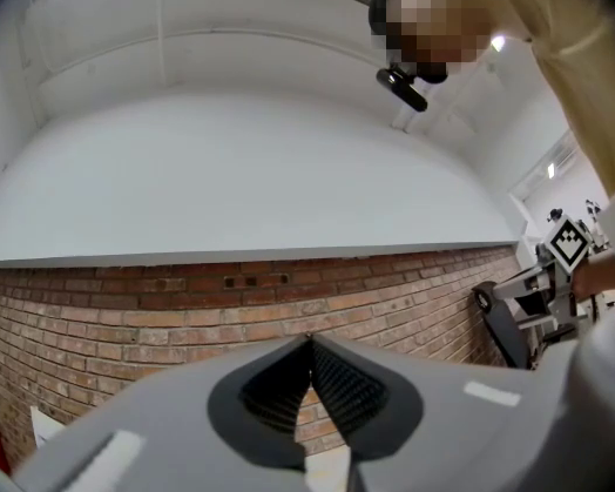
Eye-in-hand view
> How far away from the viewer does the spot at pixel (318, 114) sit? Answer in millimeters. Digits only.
1110
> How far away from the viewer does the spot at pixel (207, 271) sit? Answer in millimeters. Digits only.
559
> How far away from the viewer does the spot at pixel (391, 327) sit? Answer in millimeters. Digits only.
641
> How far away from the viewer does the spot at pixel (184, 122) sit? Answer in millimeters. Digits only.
715
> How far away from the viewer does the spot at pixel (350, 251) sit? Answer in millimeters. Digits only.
640
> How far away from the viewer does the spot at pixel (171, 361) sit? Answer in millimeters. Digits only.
389
